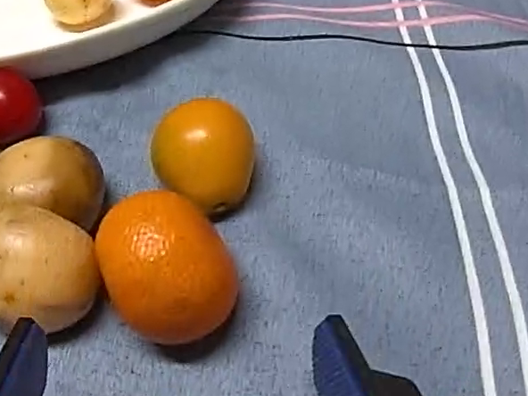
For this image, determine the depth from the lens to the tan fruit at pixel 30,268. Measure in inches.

Its depth is about 5.8 inches.

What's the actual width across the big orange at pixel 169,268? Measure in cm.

3.5 centimeters or so.

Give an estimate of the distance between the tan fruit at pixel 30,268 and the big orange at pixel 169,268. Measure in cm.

Just about 4.0 centimeters.

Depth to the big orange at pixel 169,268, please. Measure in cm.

Depth: 13.9 centimeters.

